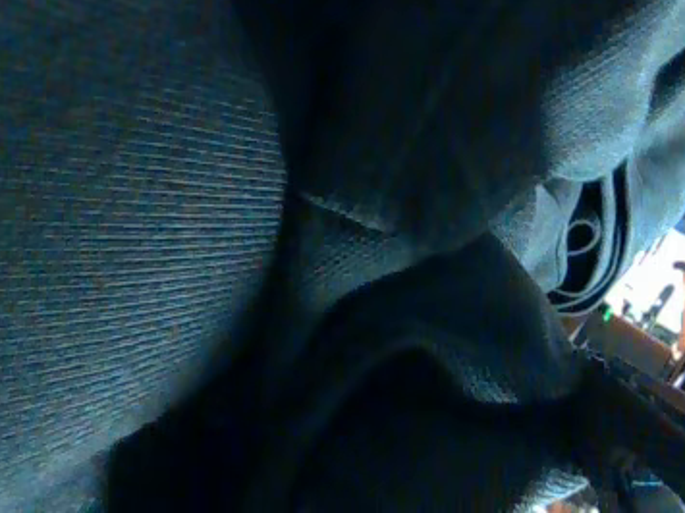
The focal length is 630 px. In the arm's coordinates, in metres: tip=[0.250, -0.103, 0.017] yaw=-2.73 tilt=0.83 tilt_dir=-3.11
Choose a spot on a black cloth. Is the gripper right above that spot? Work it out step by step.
Black cloth: at (325, 47)
Spot straight below the gripper: (291, 388)
Offset right in the image ≈ 0.026 m
Offset up in the image ≈ 0.040 m
Image right, in the arm's axes = (cos(yaw), sin(yaw)) = (cos(-2.73), sin(-2.73)) = (-0.916, -0.400)
Image up, in the arm's axes = (-sin(yaw), cos(yaw)) = (0.400, -0.916)
Move = offset right · image right + offset up · image up = 0.026 · (-0.916, -0.400) + 0.040 · (0.400, -0.916) = (-0.008, -0.047) m
Target = tip + move = (0.250, -0.103) + (-0.008, -0.047) = (0.242, -0.150) m
Distance to move = √((-0.008)² + (-0.047)²) = 0.048 m
Lined up (within 0.02 m)? 0.048 ≥ 0.02, so no
